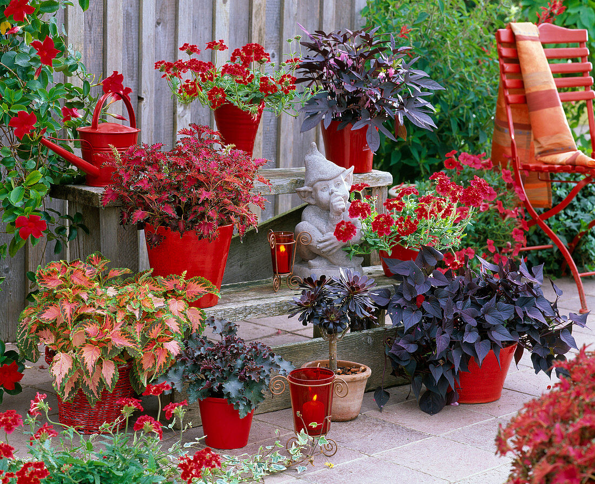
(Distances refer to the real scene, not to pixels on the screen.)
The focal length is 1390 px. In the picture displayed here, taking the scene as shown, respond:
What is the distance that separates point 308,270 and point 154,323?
140cm

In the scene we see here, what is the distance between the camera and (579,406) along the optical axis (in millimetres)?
2336

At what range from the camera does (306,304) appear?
5.29 m

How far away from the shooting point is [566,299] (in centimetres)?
909

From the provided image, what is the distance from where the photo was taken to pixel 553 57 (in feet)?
28.7

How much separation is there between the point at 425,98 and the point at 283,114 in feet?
3.24

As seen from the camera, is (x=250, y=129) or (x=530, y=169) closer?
(x=250, y=129)

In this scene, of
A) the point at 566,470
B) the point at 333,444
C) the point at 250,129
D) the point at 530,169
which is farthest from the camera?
the point at 530,169

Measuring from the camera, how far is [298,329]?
801 centimetres

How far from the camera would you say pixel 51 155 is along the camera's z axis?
18.2 ft

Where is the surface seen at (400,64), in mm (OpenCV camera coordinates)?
(468, -810, 6371)

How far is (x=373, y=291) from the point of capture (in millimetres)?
5992

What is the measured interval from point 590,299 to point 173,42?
11.8 ft

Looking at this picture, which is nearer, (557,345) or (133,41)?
(557,345)

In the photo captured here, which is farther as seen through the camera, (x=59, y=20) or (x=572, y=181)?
(x=572, y=181)

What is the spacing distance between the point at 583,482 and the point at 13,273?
16.1 ft

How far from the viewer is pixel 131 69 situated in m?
7.09

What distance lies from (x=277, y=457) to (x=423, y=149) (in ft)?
15.3

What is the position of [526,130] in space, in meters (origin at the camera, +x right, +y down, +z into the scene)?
(1.44, -0.70, 8.77)

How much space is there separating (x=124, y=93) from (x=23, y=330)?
3.61 ft

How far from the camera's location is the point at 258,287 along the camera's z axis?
20.3 ft

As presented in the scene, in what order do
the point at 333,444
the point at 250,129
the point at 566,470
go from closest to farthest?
the point at 566,470 < the point at 333,444 < the point at 250,129

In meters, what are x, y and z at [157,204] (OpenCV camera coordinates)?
(-0.51, -0.13, 5.04)
